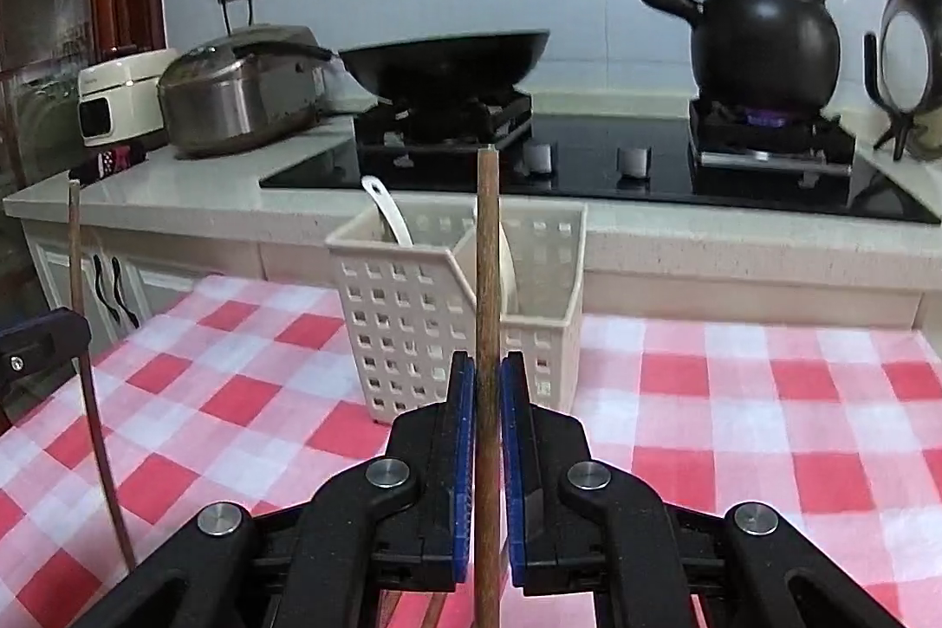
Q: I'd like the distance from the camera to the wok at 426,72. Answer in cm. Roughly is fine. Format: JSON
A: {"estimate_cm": 66}
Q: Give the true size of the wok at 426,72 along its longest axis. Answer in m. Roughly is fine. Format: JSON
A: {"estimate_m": 0.25}
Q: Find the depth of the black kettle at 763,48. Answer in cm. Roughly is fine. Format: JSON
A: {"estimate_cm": 55}
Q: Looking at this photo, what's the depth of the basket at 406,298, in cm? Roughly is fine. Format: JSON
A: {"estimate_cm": 32}
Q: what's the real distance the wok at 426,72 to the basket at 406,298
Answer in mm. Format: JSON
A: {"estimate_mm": 428}
